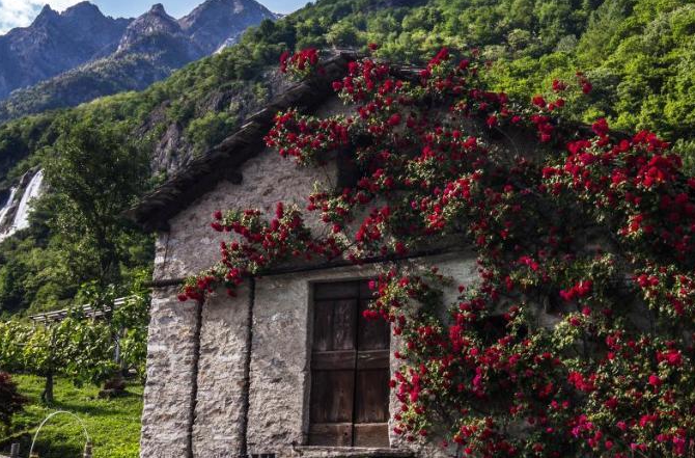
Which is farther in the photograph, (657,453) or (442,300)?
(442,300)

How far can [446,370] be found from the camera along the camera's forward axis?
982 centimetres

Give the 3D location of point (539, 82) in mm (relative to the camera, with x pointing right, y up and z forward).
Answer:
(12695, 9634, 53614)

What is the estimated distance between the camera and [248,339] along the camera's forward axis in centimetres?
1198

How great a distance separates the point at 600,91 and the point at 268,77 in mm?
38138

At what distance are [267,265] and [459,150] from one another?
10.8 feet

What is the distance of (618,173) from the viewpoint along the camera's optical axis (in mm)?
8780

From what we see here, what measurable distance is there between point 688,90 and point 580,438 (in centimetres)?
3750

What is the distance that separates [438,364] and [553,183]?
2.58 meters

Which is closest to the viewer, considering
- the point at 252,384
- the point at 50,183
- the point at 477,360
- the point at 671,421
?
the point at 671,421

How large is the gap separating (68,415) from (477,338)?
16.6 metres

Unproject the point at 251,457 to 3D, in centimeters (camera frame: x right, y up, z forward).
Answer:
(-131, -316, 1148)

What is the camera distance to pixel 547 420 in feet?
29.8

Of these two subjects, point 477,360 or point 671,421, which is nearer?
point 671,421

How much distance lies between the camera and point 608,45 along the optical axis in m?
60.2

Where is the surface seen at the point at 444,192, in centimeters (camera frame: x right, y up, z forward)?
(123, 46, 1032)

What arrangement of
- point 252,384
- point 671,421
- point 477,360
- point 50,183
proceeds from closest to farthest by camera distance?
point 671,421 < point 477,360 < point 252,384 < point 50,183

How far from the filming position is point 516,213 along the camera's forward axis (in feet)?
32.4

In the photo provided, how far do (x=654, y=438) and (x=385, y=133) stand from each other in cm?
541

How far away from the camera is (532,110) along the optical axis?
10194 millimetres

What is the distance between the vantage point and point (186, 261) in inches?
512

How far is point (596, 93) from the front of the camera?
48459 mm
